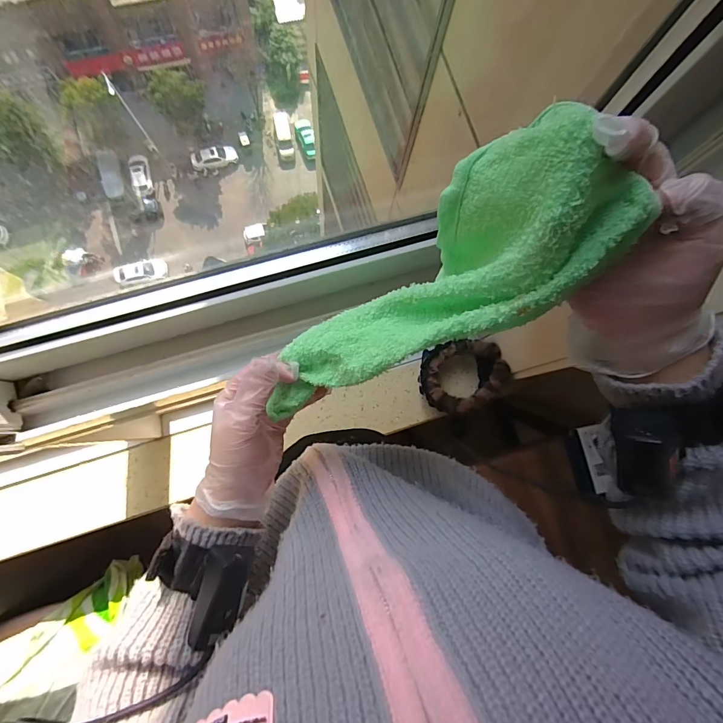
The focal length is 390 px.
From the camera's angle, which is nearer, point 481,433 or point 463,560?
point 463,560

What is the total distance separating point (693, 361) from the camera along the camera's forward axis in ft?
0.79

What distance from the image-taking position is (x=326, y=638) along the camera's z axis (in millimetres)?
209

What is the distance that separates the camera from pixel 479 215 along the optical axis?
23.1cm

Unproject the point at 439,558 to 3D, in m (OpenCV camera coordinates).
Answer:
(0.050, 0.126, 0.248)

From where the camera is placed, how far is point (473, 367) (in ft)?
2.74

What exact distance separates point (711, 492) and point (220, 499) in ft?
1.16

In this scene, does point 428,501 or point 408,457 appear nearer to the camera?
point 428,501

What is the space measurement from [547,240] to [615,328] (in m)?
0.10

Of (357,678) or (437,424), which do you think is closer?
(357,678)

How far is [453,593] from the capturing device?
217 mm

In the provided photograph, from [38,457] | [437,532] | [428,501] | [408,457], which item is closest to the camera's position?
[437,532]

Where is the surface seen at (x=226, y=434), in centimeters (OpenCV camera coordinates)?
(-10.4, 5.7, 29.8)

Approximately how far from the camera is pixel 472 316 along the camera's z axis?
22.5cm

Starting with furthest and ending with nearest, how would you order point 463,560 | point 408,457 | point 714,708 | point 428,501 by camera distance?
point 408,457
point 428,501
point 463,560
point 714,708

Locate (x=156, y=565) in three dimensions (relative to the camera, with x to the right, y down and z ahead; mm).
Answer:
(-150, 149, 283)

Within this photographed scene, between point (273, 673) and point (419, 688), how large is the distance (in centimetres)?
7.5

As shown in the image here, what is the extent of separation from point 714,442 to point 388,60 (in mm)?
1644

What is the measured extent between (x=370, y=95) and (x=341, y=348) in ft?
5.79

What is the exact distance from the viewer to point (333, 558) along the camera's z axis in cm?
29.0

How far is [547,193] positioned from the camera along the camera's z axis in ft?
0.60

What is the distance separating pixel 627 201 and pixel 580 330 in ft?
0.30

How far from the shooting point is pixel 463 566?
23.6 centimetres
